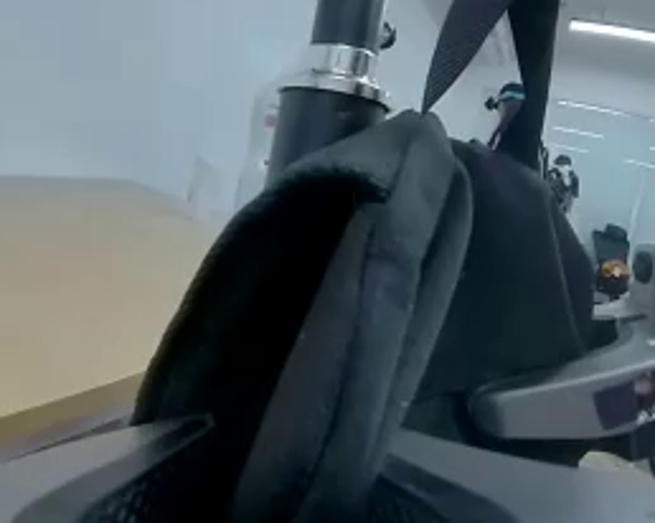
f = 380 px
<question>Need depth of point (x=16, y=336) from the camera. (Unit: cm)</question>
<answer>About 27.2 cm from the camera.</answer>
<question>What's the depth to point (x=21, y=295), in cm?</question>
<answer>33.3 cm.</answer>
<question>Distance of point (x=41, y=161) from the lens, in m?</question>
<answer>Depth: 0.915 m.</answer>
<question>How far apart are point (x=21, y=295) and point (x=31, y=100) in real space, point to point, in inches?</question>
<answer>Approximately 34.0 in.</answer>
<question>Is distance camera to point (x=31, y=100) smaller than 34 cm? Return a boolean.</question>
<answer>False</answer>
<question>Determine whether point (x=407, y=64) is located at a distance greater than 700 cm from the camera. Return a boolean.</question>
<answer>False</answer>
